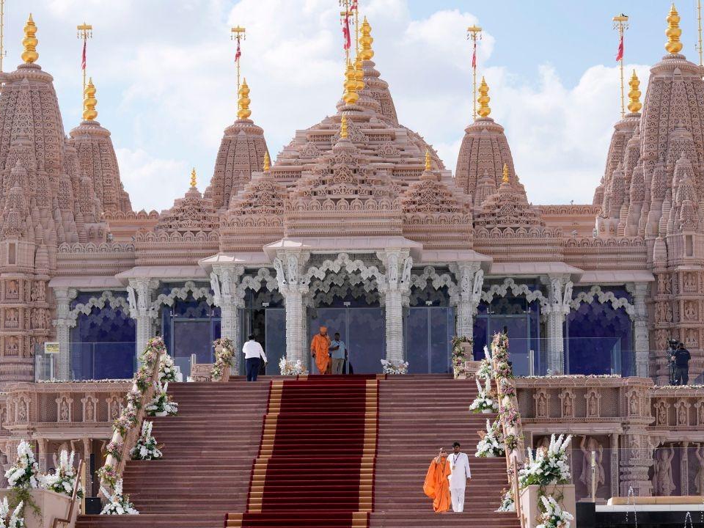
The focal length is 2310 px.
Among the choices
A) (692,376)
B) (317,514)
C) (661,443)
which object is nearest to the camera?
(317,514)

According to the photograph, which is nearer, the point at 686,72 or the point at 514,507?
the point at 514,507

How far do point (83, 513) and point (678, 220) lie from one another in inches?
1176

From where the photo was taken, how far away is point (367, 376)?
54814 mm

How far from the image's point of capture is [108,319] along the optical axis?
70.4 m

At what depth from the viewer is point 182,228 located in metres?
68.9

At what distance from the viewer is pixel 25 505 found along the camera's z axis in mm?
42204

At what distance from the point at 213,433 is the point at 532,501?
10010mm

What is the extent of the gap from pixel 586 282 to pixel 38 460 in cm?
1987

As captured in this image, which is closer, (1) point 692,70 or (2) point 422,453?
(2) point 422,453

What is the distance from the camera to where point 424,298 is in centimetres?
6601

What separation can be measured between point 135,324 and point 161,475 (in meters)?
22.9

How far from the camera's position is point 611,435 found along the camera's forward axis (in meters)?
56.2

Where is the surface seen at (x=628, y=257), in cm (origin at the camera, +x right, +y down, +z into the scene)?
(836, -19, 6977)

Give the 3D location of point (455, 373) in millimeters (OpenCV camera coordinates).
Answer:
(2525, 2668, 56194)

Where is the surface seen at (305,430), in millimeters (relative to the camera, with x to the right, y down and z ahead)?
(-1005, 3601, 49841)

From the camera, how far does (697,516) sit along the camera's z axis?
45.6 metres

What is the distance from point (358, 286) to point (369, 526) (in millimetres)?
22785

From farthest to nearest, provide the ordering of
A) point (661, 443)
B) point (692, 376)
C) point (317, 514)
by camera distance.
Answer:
point (692, 376) > point (661, 443) > point (317, 514)

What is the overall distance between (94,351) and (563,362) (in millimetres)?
13024

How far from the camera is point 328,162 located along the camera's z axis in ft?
213

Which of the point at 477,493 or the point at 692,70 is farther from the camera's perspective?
the point at 692,70

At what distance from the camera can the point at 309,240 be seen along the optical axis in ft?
206
